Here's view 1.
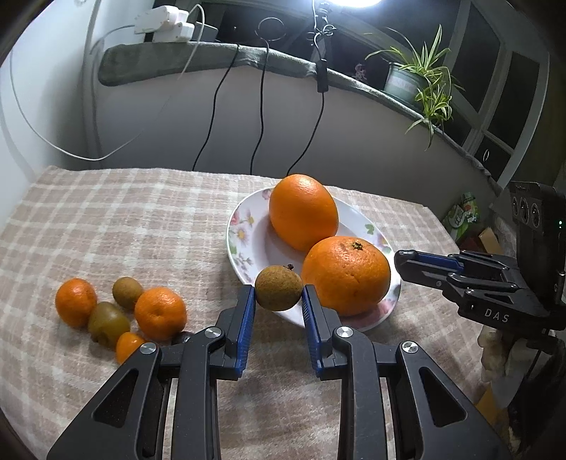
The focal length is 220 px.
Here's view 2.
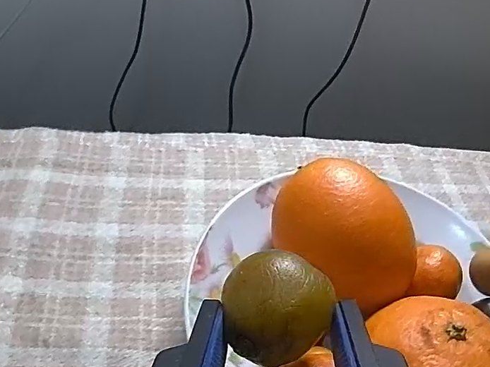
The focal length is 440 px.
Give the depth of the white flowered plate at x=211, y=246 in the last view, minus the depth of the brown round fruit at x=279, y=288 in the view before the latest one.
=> 8.1 centimeters
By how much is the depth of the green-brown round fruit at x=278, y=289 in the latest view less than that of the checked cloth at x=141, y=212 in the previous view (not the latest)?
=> 9.5 centimeters
